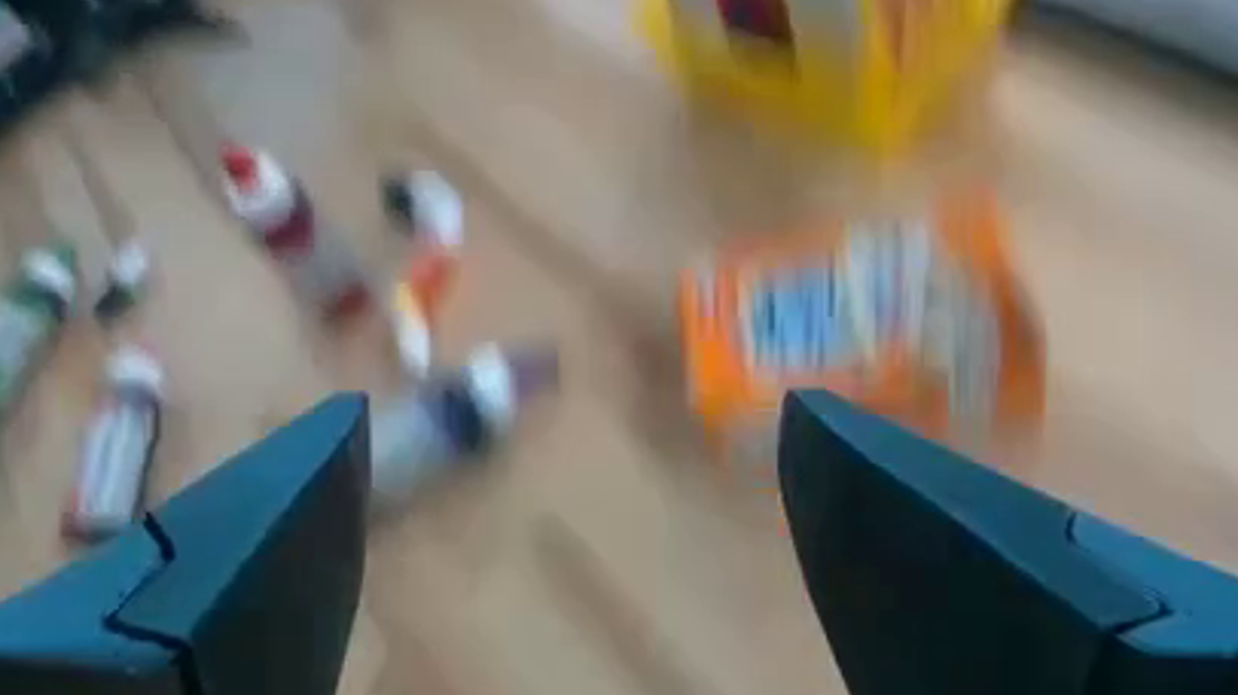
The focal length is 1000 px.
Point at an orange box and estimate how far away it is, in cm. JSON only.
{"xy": [870, 309], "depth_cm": 36.4}
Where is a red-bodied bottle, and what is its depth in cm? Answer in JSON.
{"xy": [269, 199], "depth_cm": 45.2}
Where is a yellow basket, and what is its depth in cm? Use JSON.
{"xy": [864, 102], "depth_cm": 42.1}
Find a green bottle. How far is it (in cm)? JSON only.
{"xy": [16, 327], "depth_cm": 57.8}
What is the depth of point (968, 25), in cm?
42.6
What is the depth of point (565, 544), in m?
0.402
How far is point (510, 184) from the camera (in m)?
0.534
